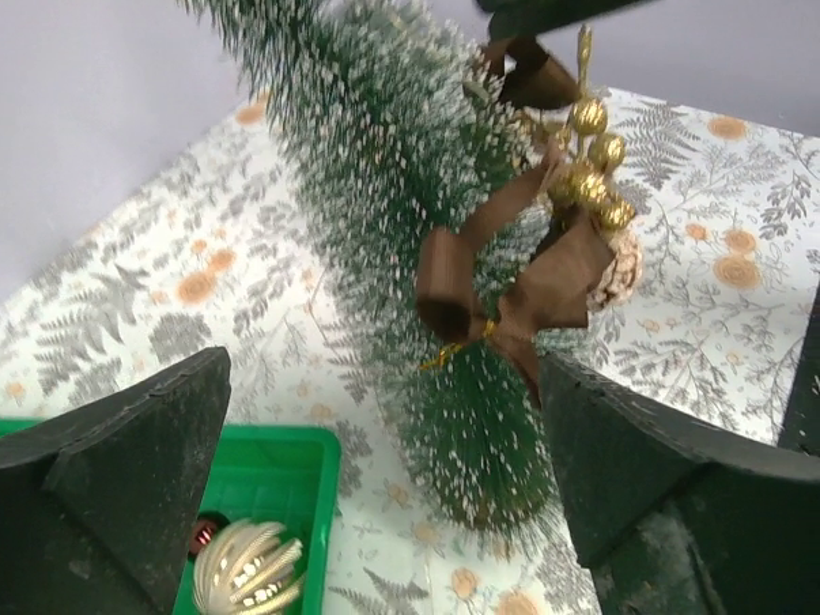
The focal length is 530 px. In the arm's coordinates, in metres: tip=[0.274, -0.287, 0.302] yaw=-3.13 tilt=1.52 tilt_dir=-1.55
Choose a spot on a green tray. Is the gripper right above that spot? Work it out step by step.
Green tray: at (274, 472)
Going straight down, the gripper lands at: (428, 566)
Error right in the picture ~ -0.121 m
Error up in the picture ~ 0.068 m
Picture right, in the arm's axes = (cos(yaw), sin(yaw)) = (cos(-3.13), sin(-3.13)) = (-1.000, -0.012)
Picture up, in the arm's axes = (-sin(yaw), cos(yaw)) = (0.012, -1.000)
Move = error right * picture right + error up * picture up = -0.121 * (-1.000, -0.012) + 0.068 * (0.012, -1.000) = (0.122, -0.067) m
Goal = tip + move = (0.274, -0.287) + (0.122, -0.067) = (0.396, -0.354) m
Distance to move = sqrt(0.122**2 + (-0.067)**2) = 0.139 m
Lined up (within 0.02 m)? 0.139 >= 0.02, so no
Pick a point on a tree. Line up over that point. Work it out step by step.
Tree: at (395, 153)
Going straight down, the gripper lands at: (428, 566)
Error right in the picture ~ 0.006 m (as if seen from straight overhead; perspective puts the point's pixel left of the landing spot)
Error up in the picture ~ 0.073 m
Picture right, in the arm's axes = (cos(yaw), sin(yaw)) = (cos(-3.13), sin(-3.13)) = (-1.000, -0.012)
Picture up, in the arm's axes = (-sin(yaw), cos(yaw)) = (0.012, -1.000)
Move = error right * picture right + error up * picture up = 0.006 * (-1.000, -0.012) + 0.073 * (0.012, -1.000) = (-0.005, -0.073) m
Goal = tip + move = (0.274, -0.287) + (-0.005, -0.073) = (0.269, -0.360) m
Distance to move = sqrt((-0.005)**2 + (-0.073)**2) = 0.073 m
Lined up before moving (within 0.02 m)? 0.073 >= 0.02, so no
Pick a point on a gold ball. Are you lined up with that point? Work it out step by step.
Gold ball: at (589, 117)
Going straight down, the gripper lands at: (428, 566)
Error right in the picture ~ 0.079 m
Error up in the picture ~ 0.099 m
Picture right, in the arm's axes = (cos(yaw), sin(yaw)) = (cos(-3.13), sin(-3.13)) = (-1.000, -0.012)
Picture up, in the arm's axes = (-sin(yaw), cos(yaw)) = (0.012, -1.000)
Move = error right * picture right + error up * picture up = 0.079 * (-1.000, -0.012) + 0.099 * (0.012, -1.000) = (-0.078, -0.100) m
Goal = tip + move = (0.274, -0.287) + (-0.078, -0.100) = (0.196, -0.387) m
Distance to move = sqrt((-0.078)**2 + (-0.100)**2) = 0.127 m
Lined up (within 0.02 m)? 0.127 >= 0.02, so no
